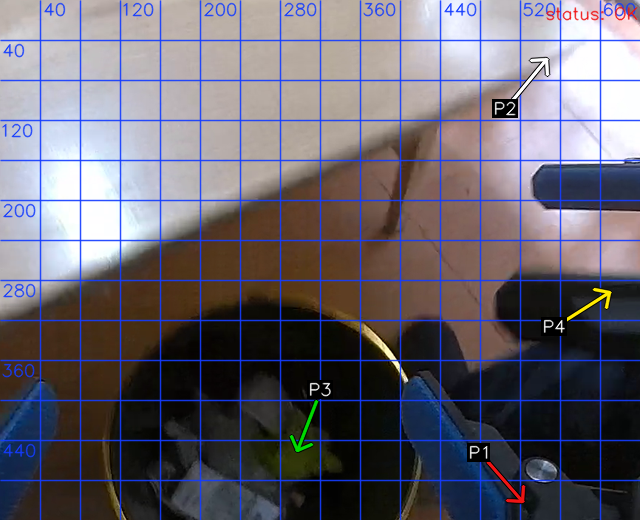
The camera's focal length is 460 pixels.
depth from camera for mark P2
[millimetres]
Close to 334 millimeters.

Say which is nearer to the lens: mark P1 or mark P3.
Mark P1 sits closer.

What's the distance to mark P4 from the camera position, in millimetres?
It's about 85 millimeters away.

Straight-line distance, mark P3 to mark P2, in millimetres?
The distance is about 449 millimeters.

